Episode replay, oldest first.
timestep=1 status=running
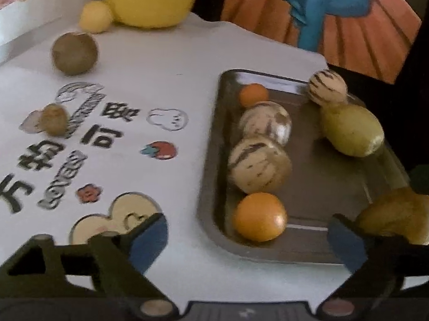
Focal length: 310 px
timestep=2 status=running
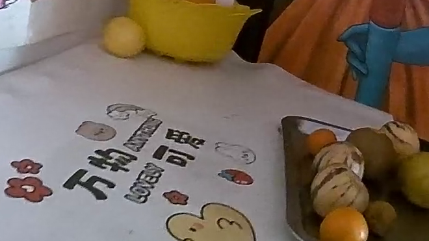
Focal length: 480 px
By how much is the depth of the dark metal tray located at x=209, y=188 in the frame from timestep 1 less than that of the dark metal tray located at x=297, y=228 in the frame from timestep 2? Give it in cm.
9.4 cm

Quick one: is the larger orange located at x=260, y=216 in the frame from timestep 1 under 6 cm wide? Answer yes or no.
Yes

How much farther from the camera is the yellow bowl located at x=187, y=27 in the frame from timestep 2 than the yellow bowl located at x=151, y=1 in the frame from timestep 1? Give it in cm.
20.7 cm

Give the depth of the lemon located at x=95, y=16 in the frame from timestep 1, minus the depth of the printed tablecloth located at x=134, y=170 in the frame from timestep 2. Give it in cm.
6.2 cm

